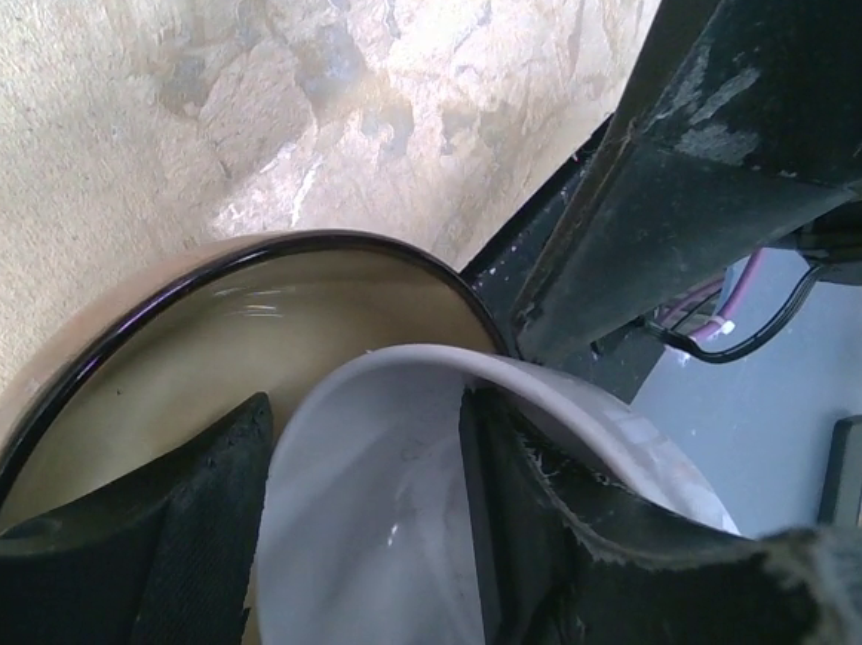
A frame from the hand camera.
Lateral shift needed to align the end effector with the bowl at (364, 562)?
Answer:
Left 0.4cm.
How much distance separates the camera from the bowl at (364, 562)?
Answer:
About 15.1cm.
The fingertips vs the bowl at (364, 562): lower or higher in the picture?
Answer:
Higher.
